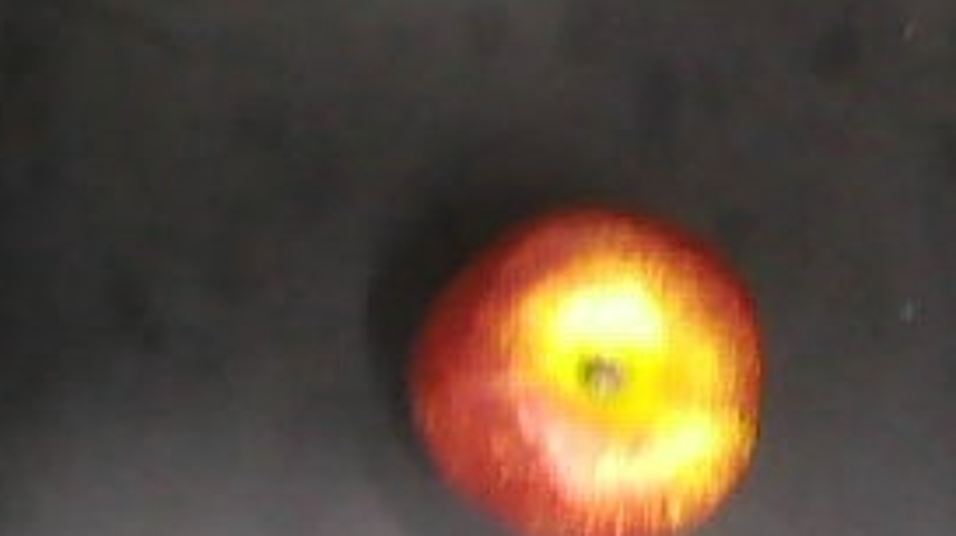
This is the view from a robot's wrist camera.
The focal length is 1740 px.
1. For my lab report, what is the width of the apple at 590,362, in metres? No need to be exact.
0.07
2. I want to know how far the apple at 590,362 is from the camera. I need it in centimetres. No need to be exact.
36
